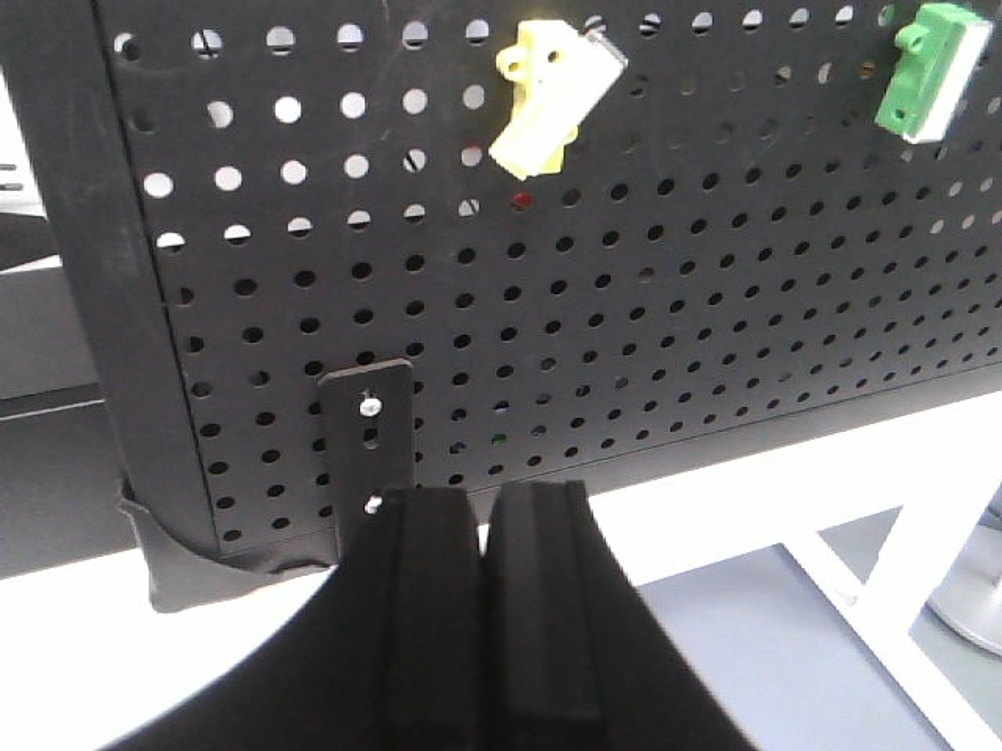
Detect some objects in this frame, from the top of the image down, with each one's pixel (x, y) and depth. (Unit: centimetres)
- green plastic part: [941, 49]; 22.8 cm
- yellow plastic part: [559, 74]; 19.3 cm
- black perforated metal panel: [731, 237]; 26.3 cm

